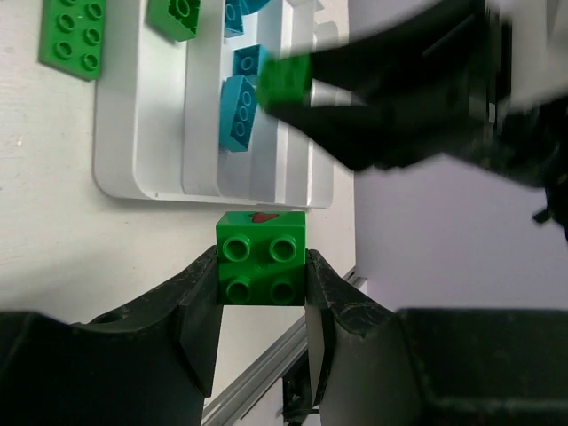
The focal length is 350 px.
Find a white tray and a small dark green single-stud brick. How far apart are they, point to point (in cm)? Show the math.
White tray: at (158, 86), depth ≈ 26.9 cm
Small dark green single-stud brick: at (285, 80), depth ≈ 20.8 cm
Difference in the image plane ≈ 9.9 cm
Depth difference = 26.9 - 20.8 = 6.1 cm
Total distance = √(difference in the image plane² + depth difference²) = √(9.9² + 6.1²) = 11.6 cm
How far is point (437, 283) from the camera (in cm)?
71.8
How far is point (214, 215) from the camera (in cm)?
33.8
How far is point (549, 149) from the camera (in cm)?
21.7
